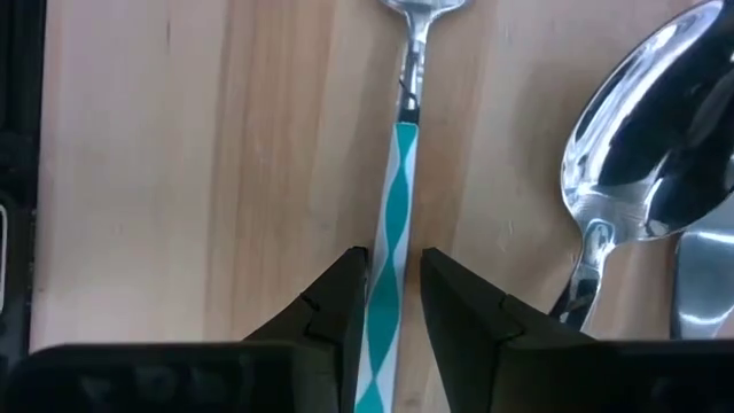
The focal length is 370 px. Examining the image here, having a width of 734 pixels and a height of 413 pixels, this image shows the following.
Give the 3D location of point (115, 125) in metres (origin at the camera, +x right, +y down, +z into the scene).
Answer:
(-0.080, -0.026, 0.117)

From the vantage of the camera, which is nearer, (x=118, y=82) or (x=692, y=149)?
(x=692, y=149)

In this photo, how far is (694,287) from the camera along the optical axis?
9.4cm

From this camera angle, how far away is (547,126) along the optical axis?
97 mm

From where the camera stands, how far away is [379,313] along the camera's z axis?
0.103m

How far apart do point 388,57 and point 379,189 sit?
0.036 m

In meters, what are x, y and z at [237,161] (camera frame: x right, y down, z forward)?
(-0.039, -0.014, 0.112)

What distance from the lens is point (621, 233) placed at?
0.094m

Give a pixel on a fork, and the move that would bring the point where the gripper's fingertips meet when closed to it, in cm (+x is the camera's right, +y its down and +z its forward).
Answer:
(393,248), offset (-0.3, -0.7, -0.8)

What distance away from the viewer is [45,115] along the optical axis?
12.1 centimetres

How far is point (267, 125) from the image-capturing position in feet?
0.358

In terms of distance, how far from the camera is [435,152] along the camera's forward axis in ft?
0.336

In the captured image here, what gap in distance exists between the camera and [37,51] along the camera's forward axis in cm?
11.8

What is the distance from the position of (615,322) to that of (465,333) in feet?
0.176

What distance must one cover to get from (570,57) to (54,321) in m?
0.184

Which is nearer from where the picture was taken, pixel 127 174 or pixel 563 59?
pixel 563 59

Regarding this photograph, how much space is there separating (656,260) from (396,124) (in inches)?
3.01

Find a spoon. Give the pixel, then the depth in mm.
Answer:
(642, 115), 85 mm
